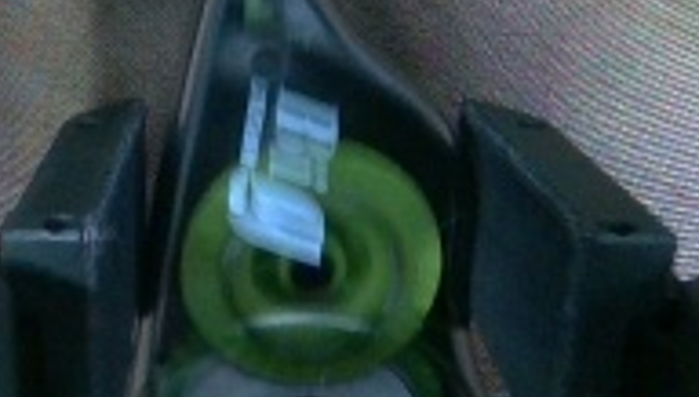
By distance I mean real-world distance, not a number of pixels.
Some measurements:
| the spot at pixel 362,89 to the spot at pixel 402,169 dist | 1.0 centimetres |
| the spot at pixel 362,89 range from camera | 8.8 centimetres |
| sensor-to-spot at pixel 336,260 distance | 8.3 centimetres |
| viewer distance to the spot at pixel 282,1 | 8.8 centimetres |
